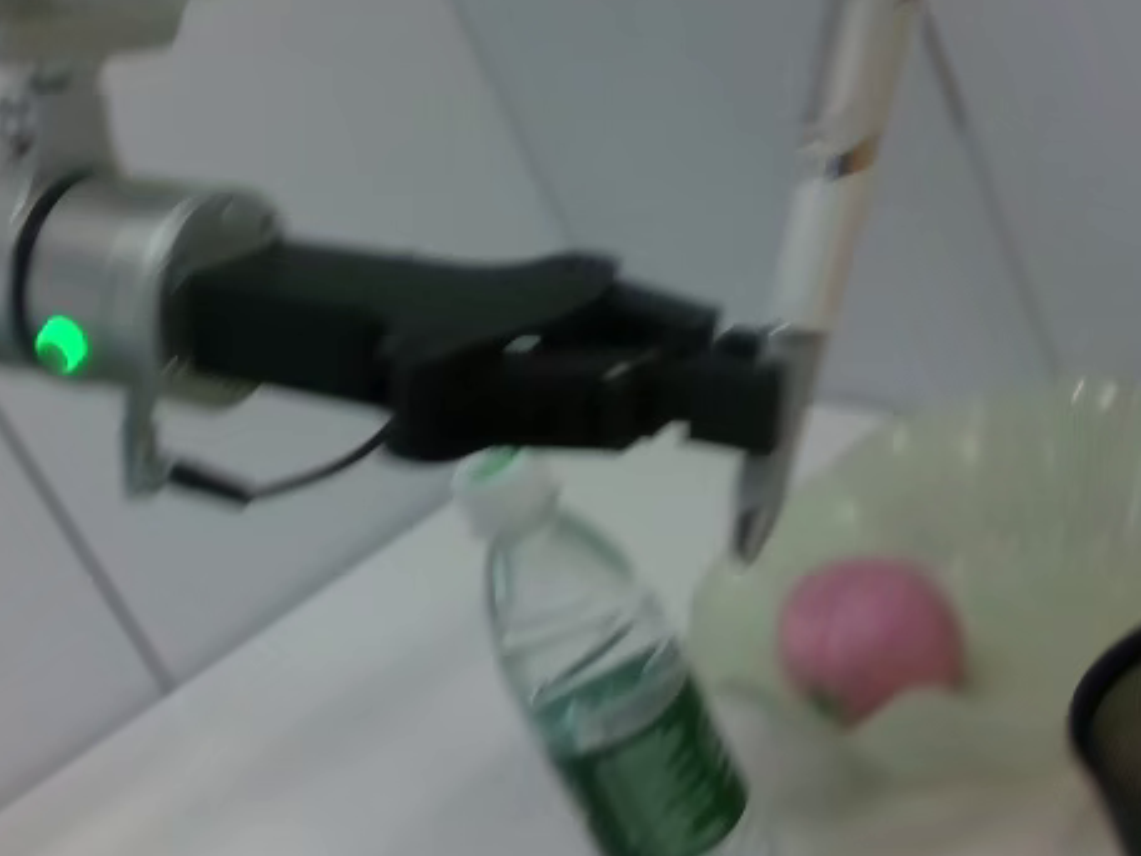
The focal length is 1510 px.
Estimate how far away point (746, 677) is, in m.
0.56
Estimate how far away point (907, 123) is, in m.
0.68
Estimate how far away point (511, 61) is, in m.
0.97
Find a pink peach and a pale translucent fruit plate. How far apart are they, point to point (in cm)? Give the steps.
Pink peach: at (874, 631), depth ≈ 55.1 cm
Pale translucent fruit plate: at (1052, 486), depth ≈ 62.9 cm
Offset across the image ≈ 10.6 cm
Depth offset = 62.9 − 55.1 = 7.8 cm
Distance = √(offset across the image² + depth offset²) = √(10.6² + 7.8²) = 13.2 cm
